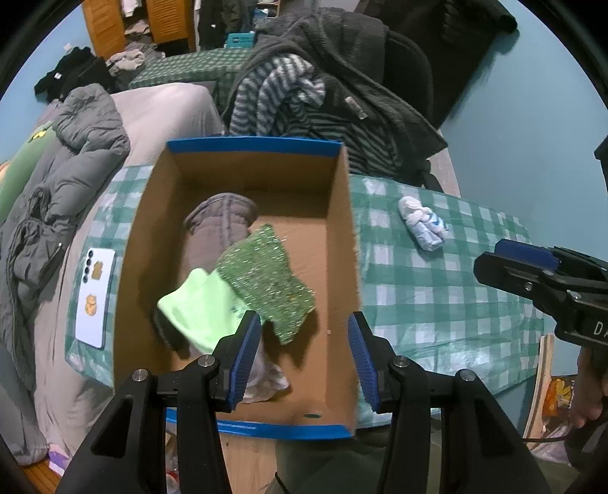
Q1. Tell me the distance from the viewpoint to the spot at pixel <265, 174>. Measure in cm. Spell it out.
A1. thirty centimetres

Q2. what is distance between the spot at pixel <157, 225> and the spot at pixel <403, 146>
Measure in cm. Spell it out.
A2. fifty-two centimetres

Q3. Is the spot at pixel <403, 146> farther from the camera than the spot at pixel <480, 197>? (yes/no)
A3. no

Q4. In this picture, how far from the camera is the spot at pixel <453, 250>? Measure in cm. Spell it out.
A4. thirty-five centimetres

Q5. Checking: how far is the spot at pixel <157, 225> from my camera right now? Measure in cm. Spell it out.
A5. twenty-four centimetres

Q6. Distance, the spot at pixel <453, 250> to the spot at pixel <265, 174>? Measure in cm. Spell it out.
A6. thirty-three centimetres

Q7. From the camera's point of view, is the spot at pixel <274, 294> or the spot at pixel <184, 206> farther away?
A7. the spot at pixel <184, 206>

